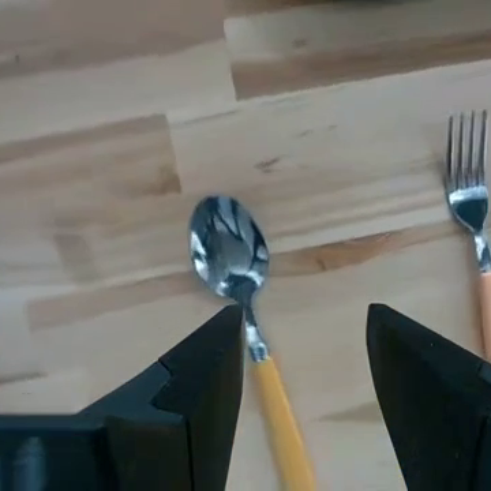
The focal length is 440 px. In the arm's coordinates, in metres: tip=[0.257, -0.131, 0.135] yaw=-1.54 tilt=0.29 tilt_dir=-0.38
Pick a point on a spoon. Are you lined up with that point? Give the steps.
Spoon: at (227, 239)
Where the gripper would land: (260, 261)
Error right in the image ≈ -0.019 m
Error up in the image ≈ 0.014 m
Image right, in the arm's axes = (cos(yaw), sin(yaw)) = (cos(-1.54), sin(-1.54)) = (0.031, -1.000)
Image up, in the arm's axes = (-sin(yaw), cos(yaw)) = (1.000, 0.031)
Move = error right × image right + error up × image up = -0.019 × (0.031, -1.000) + 0.014 × (1.000, 0.031) = (0.013, 0.019) m
Target = tip + move = (0.257, -0.131) + (0.013, 0.019) = (0.270, -0.112) m
Distance to move = √(0.013² + 0.019²) = 0.023 m
Lined up (within 0.02 m)? 0.023 ≥ 0.02, so no
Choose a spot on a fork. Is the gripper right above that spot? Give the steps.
Fork: at (465, 141)
Where the gripper would land: (260, 261)
Error right in the image ≈ 0.123 m
Error up in the image ≈ 0.070 m
Image right, in the arm's axes = (cos(yaw), sin(yaw)) = (cos(-1.54), sin(-1.54)) = (0.031, -1.000)
Image up, in the arm's axes = (-sin(yaw), cos(yaw)) = (1.000, 0.031)
Move = error right × image right + error up × image up = 0.123 × (0.031, -1.000) + 0.070 × (1.000, 0.031) = (0.074, -0.121) m
Target = tip + move = (0.257, -0.131) + (0.074, -0.121) = (0.331, -0.252) m
Distance to move = √(0.074² + (-0.121)²) = 0.142 m
Lined up (within 0.02 m)? 0.142 ≥ 0.02, so no
